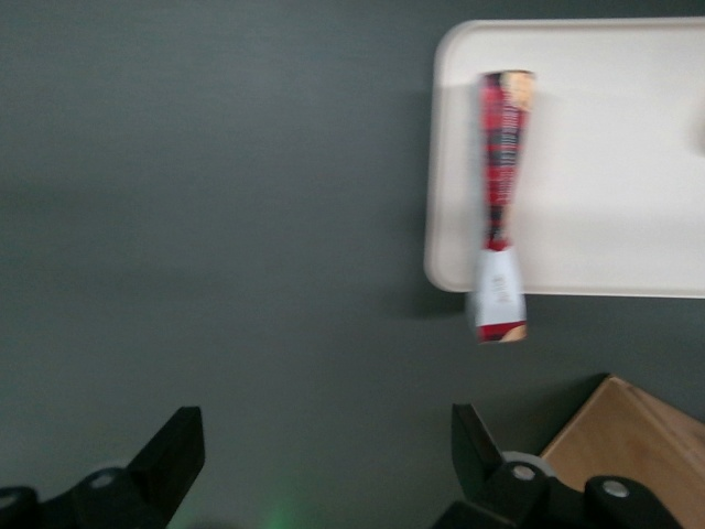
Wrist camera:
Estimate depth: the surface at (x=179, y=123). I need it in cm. 44.7
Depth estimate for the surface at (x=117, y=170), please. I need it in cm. 46.8
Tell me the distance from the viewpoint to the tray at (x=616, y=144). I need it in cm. 42.2
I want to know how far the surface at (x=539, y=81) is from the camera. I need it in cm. 40.8
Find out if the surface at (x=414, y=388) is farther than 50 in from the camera no
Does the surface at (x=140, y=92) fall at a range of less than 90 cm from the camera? yes
